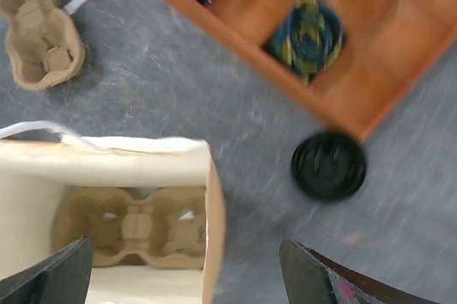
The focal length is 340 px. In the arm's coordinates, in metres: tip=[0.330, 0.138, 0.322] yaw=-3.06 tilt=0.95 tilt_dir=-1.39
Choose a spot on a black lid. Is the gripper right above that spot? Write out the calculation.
Black lid: pixel (327, 164)
Spot straight below the gripper: (218, 233)
Offset right in the picture ≈ 0.141 m
Offset up in the picture ≈ 0.088 m
Picture right, in the arm's axes = (cos(yaw), sin(yaw)) = (cos(-3.06), sin(-3.06)) = (-0.997, -0.082)
Picture up, in the arm's axes = (-sin(yaw), cos(yaw)) = (0.082, -0.997)
Move = offset right * picture right + offset up * picture up = 0.141 * (-0.997, -0.082) + 0.088 * (0.082, -0.997) = (-0.133, -0.099) m
Goal = tip + move = (0.330, 0.138) + (-0.133, -0.099) = (0.197, 0.039) m
Distance to move = sqrt((-0.133)^2 + (-0.099)^2) = 0.166 m
Lined up (within 0.02 m)? 0.166 >= 0.02, so no
